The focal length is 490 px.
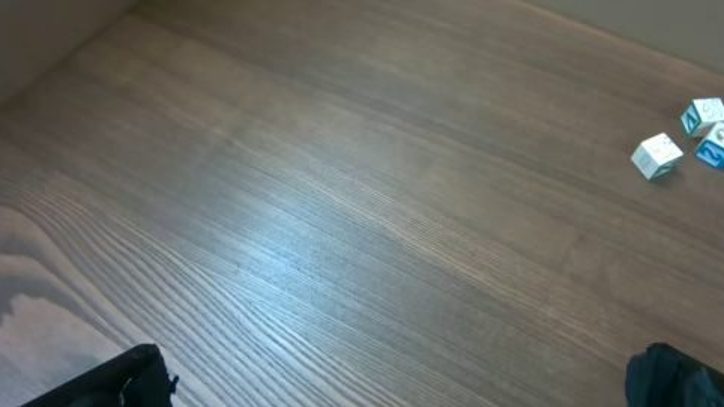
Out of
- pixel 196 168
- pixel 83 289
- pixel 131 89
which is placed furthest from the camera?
pixel 131 89

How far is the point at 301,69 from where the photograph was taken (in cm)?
59.3

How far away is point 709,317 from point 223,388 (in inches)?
16.89

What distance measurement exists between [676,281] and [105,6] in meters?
0.73

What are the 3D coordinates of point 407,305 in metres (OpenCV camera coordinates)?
(0.042, 0.092, 0.439)

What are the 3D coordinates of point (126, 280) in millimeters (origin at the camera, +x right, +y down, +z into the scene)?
(-220, 72, 479)

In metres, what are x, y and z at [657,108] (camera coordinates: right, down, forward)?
(0.336, -0.108, 0.524)

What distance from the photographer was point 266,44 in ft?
2.03

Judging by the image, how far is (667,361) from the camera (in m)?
0.08

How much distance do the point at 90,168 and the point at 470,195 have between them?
15.93 inches

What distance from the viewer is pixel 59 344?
17.92 inches

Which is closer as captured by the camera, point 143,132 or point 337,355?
point 337,355

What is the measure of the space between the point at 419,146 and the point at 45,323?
0.39 m

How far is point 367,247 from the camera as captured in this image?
47.1 cm

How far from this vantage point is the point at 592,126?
51.8cm

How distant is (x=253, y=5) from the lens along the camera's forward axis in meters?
0.66

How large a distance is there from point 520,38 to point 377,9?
7.43 inches

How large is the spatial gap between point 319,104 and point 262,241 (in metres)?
0.18

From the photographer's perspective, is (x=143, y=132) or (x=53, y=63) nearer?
(x=143, y=132)

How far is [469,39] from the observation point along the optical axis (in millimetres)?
597

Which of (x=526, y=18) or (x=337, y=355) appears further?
(x=526, y=18)

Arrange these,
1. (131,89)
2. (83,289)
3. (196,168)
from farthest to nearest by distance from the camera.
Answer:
(131,89) → (196,168) → (83,289)

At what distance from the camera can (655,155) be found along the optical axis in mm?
461
